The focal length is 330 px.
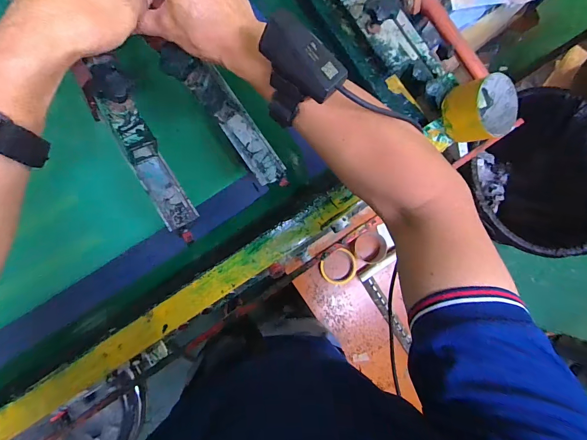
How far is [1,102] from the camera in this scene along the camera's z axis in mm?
208

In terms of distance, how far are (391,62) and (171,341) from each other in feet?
2.252

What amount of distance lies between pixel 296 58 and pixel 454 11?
0.968 m

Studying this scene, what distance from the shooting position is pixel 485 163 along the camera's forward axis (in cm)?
125.3

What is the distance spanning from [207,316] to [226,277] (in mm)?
330

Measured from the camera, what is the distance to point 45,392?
42.3 cm

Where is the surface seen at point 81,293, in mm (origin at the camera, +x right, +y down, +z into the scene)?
(-320, 112, 492)

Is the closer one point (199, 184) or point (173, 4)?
point (173, 4)

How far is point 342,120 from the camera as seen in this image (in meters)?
0.282

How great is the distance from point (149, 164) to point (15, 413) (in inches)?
14.69

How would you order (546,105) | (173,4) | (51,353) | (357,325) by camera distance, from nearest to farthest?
1. (173,4)
2. (51,353)
3. (357,325)
4. (546,105)

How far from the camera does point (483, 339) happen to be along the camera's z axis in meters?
0.208

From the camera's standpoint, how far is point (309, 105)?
289 mm

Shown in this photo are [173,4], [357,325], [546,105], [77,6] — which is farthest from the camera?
[546,105]

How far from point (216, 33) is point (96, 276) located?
0.400 meters

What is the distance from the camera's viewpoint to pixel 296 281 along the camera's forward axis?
33.54 inches

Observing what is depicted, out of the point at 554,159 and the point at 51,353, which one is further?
the point at 554,159

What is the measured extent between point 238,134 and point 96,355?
35.0 cm

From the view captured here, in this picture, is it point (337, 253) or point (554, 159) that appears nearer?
point (337, 253)

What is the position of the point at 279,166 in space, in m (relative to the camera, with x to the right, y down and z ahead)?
(-0.018, -0.066, 0.399)

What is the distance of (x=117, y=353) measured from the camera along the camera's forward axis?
0.430 metres

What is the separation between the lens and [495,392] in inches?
8.09

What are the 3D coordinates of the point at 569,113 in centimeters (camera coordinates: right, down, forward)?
(84.8, -32.8, 99.8)
